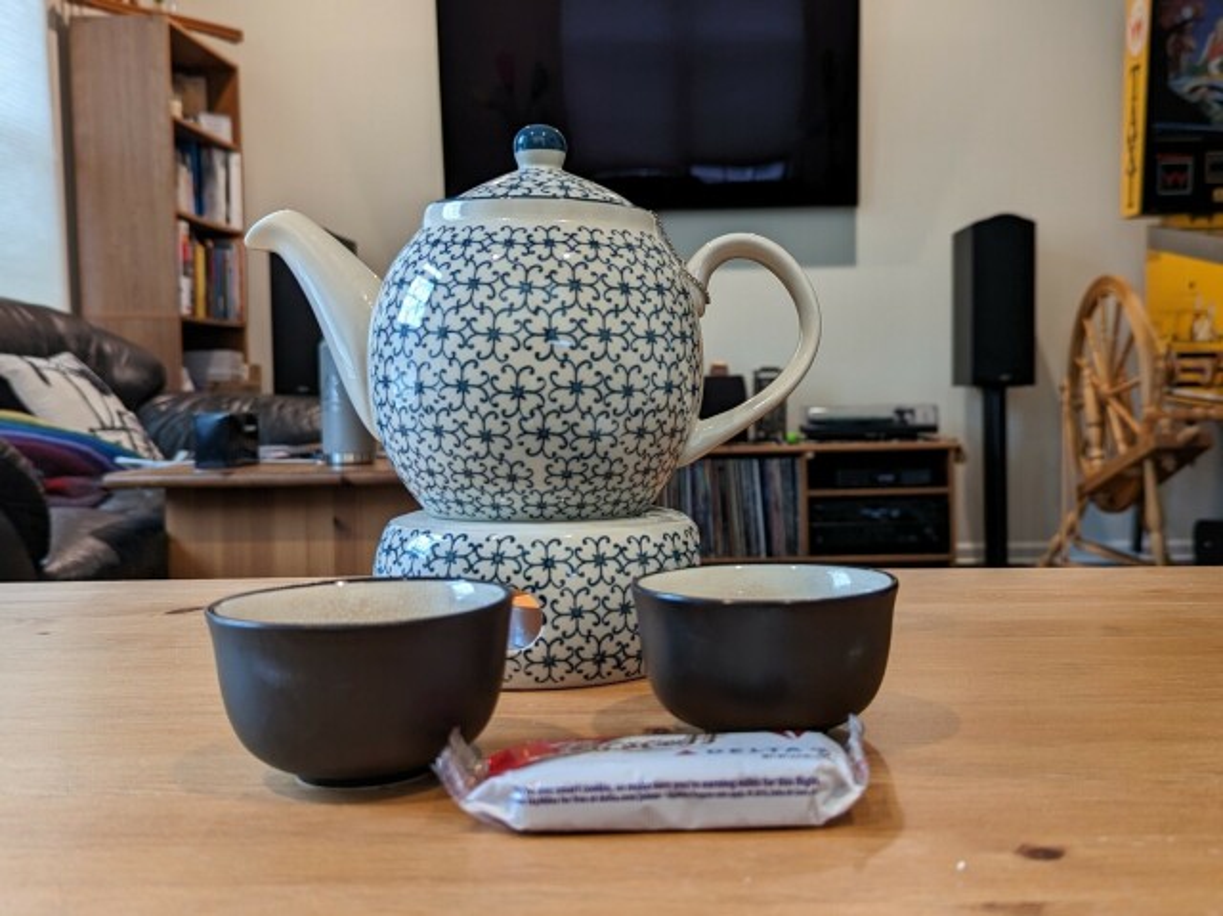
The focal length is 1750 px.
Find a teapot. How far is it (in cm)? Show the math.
Pixel: (534, 343)
Edges: (247, 239), (797, 383)
Apparent size = √((797 - 247)² + (383 - 239)²) = 569 px
Physical size ≈ 22.6 cm
Depth = focal length × physical size / apparent size = 1750 × 22.6 / 569 = 69.5 cm
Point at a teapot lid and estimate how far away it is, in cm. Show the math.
Pixel: (541, 173)
Edges: (461, 194), (631, 205)
Apparent size = √((631 - 461)² + (205 - 194)²) = 170 px
Physical size ≈ 7.1 cm
Depth = focal length × physical size / apparent size = 1750 × 7.1 / 170 = 73.1 cm
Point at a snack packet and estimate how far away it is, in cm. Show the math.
Pixel: (660, 783)
Edges: (442, 783), (866, 775)
Apparent size = √((866 - 442)² + (783 - 775)²) = 424 px
Physical size ≈ 12.8 cm
Depth = focal length × physical size / apparent size = 1750 × 12.8 / 424 = 52.8 cm
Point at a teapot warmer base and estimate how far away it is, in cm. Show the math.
Pixel: (555, 582)
Edges: (379, 547), (696, 563)
Apparent size = √((696 - 379)² + (563 - 547)²) = 317 px
Physical size ≈ 12.4 cm
Depth = focal length × physical size / apparent size = 1750 × 12.4 / 317 = 68.5 cm
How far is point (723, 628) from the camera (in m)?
0.572
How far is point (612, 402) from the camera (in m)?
0.689
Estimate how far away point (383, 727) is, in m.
0.546
